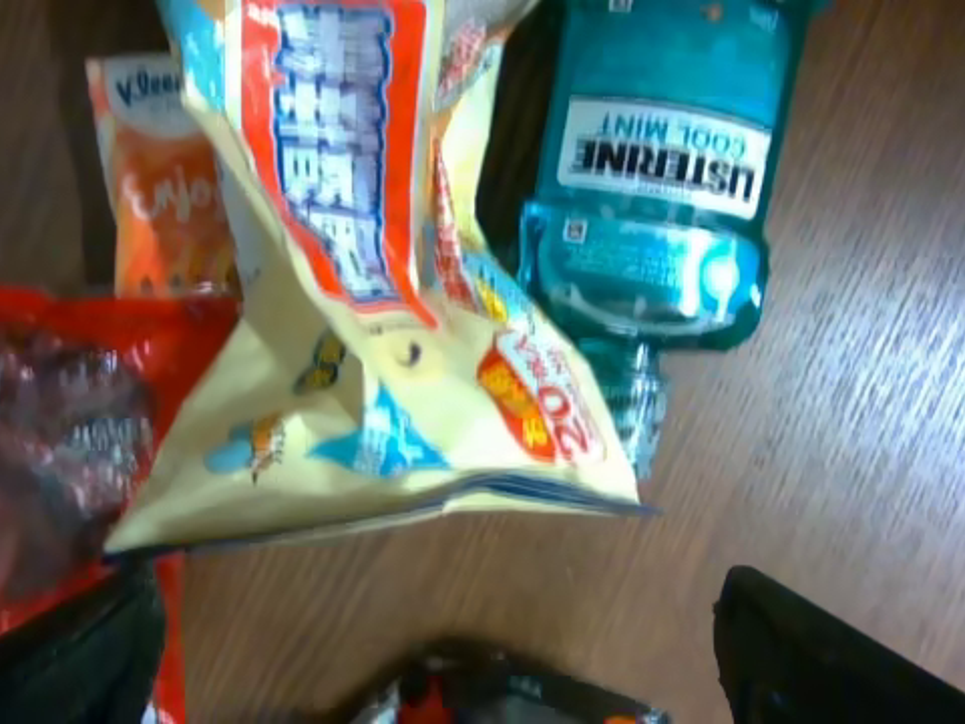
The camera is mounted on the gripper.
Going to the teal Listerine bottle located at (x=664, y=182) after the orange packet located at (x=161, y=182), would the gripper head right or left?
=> Right
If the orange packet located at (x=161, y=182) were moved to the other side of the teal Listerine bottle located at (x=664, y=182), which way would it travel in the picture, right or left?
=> Right
